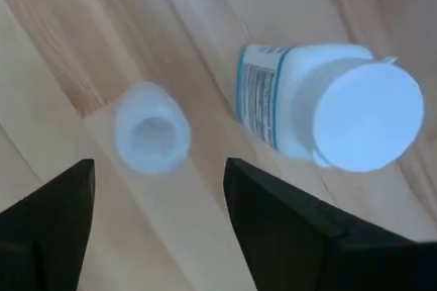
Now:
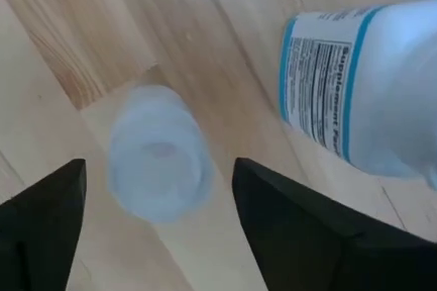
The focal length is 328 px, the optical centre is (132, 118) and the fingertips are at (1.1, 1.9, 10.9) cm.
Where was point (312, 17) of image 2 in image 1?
[255, 49]
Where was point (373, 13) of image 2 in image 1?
[287, 52]
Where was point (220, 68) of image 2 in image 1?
[192, 83]
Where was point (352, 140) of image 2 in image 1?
[278, 136]
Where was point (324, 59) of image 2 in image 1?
[261, 80]
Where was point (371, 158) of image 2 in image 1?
[288, 147]
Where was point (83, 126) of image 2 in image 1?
[87, 132]
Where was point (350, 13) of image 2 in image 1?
[275, 50]
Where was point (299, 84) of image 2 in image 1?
[248, 96]
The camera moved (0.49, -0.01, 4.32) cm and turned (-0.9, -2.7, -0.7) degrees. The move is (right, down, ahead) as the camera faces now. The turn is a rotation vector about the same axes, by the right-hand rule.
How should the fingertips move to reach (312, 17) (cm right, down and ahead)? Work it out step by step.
Match in image 1: (255, 49)
Lens distortion: small
Without the rotation = (255, 49) rotated by (0.9, 2.7, 0.7) degrees = (274, 44)
Shift in x = 274 − 312 = -38 px
Pixels from centre = 274 − 132 = 142 px
Depth = (focal length × move right − pixels from centre × move ahead) ÷ shift = (328 × 0.49 − 142 × 4.32) ÷ (-38) = (160.72 − 613.44) ÷ (-38) = -452.72 ÷ (-38) = 11.9 cm
Right of the camera = (x − centre x) × depth ÷ focal length = (312 − 132) × 11.9 ÷ 328 = 6.5 cm
Down from the camera = (y − centre y) × depth ÷ focal length = (17 − 118) × 11.9 ÷ 328 = -3.7 cm
Offset = (right, down, depth) − fingertips = (6.5, -3.7, 11.9) − (1.1, 1.9, 10.9) = (5.4, -5.6, 1.0) cm
Would the fingertips close on that exact spot? no
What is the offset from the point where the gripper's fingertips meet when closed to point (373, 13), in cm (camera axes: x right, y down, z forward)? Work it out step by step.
Match in image 1: (287, 52)
Lens distortion: small
Without the rotation = (287, 52) rotated by (0.9, 2.7, 0.7) degrees = (308, 47)
Shift in x = 308 − 373 = -65 px
Pixels from centre = 308 − 132 = 176 px
Depth = (focal length × move right − pixels from centre × move ahead) ÷ shift = (328 × 0.49 − 176 × 4.32) ÷ (-65) = (160.72 − 760.32) ÷ (-65) = -599.6 ÷ (-65) = 9.2 cm
Right of the camera = (x − centre x) × depth ÷ focal length = (373 − 132) × 9.2 ÷ 328 = 6.8 cm
Down from the camera = (y − centre y) × depth ÷ focal length = (13 − 118) × 9.2 ÷ 328 = -2.9 cm
Offset = (right, down, depth) − fingertips = (6.8, -2.9, 9.2) − (1.1, 1.9, 10.9) = (5.7, -4.8, -1.7) cm
Would the fingertips close on that exact spot? no
